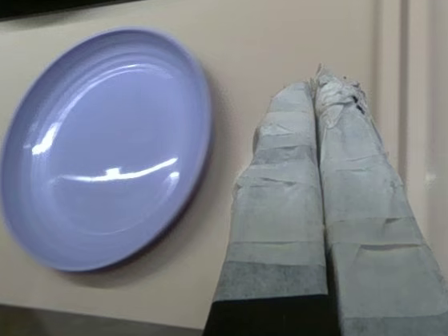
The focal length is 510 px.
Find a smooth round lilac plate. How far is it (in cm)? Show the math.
Location: (110, 128)
Endpoints: (30, 254), (180, 46)
Apparent span = sqrt((180 - 30)^2 + (254 - 46)^2) = 256 px
Real span: about 19.3 cm
Distance from the camera = focal length * real span / apparent span = 510 * 19.3 / 256 = 38.4 cm
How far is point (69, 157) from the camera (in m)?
0.426
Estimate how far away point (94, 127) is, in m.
0.427
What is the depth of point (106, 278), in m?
0.374
